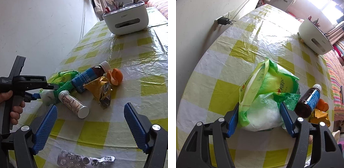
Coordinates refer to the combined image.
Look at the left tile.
(1) Is it the brown bottle at 88,75 or the white organiser box at 126,22 that's farther from the camera? Answer in JSON.
Solution: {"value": "white organiser box"}
(2) the white tube at 74,104, width
[centimeters] Answer in JSON.
Solution: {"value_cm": 2.8}
(3) Give me the direct distance from the brown bottle at 88,75 to the silver blister pack at 83,163. [centimeters] Answer in JSON.
Solution: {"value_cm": 20.8}
